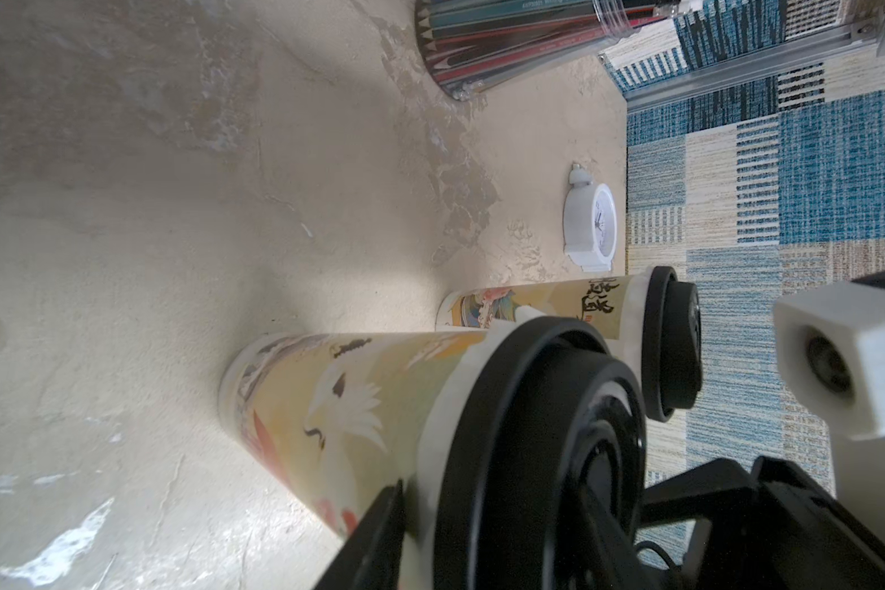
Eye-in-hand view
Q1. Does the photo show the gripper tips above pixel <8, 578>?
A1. Yes.

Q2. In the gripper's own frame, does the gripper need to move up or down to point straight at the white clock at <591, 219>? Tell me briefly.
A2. The gripper should go down.

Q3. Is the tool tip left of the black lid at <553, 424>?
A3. Yes

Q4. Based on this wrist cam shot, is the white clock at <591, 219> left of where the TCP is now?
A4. No

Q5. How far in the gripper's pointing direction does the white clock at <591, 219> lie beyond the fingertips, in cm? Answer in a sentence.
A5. Depth-wise, along the approach, the white clock at <591, 219> lies in front of the fingers by 41.1 centimetres.

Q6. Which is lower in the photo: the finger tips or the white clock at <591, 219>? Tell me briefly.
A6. In the photo, the finger tips appear lower than the white clock at <591, 219>.

